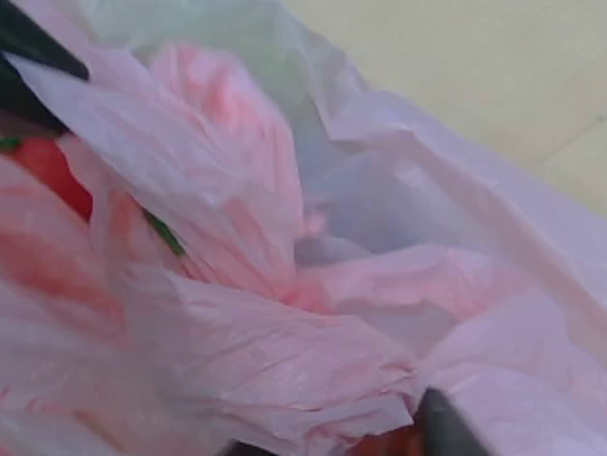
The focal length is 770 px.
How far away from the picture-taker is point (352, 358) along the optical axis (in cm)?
12.8

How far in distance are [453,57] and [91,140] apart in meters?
0.22

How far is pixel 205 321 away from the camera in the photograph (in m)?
0.13

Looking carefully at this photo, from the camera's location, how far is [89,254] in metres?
0.16

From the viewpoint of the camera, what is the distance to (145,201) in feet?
0.44

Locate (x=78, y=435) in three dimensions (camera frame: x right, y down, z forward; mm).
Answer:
(-46, 43, 158)

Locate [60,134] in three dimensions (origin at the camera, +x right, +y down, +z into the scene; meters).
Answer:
(-0.042, -0.016, 0.142)

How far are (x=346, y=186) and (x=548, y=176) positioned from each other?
0.08 m

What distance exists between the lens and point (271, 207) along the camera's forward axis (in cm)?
14.0

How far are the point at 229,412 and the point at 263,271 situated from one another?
0.093 feet

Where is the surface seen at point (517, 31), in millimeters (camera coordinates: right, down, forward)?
(91, -83, 326)

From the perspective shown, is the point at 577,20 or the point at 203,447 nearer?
the point at 203,447

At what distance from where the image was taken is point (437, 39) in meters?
0.33

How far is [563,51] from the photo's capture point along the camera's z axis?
32.1 centimetres

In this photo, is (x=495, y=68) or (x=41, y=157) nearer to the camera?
(x=41, y=157)

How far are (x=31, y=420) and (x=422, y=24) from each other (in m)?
0.24

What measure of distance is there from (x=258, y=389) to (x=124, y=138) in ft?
0.16

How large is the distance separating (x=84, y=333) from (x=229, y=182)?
0.05 meters

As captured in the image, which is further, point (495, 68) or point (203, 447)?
point (495, 68)

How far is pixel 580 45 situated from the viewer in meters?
0.32

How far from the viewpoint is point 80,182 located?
0.15 metres
